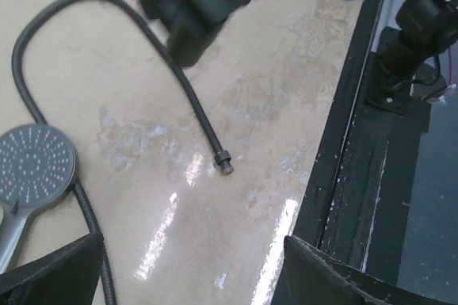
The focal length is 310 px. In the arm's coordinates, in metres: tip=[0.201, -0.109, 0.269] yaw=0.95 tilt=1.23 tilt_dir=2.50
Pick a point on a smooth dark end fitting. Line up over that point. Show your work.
Smooth dark end fitting: pixel (223, 158)
Where the gripper would land: (187, 290)
Error right in the picture ≈ 0.044 m
Error up in the picture ≈ 0.179 m
Picture right, in the arm's axes = (cos(yaw), sin(yaw)) = (cos(0.95), sin(0.95)) = (0.582, 0.813)
Picture up, in the arm's axes = (-sin(yaw), cos(yaw)) = (-0.813, 0.582)
Move = error right × picture right + error up × picture up = 0.044 × (0.582, 0.813) + 0.179 × (-0.813, 0.582) = (-0.120, 0.140) m
Target = tip + move = (0.201, -0.109) + (-0.120, 0.140) = (0.081, 0.031) m
Length of the move = √((-0.120)² + 0.140²) = 0.184 m
Lined up already (within 0.02 m)? 0.184 ≥ 0.02, so no
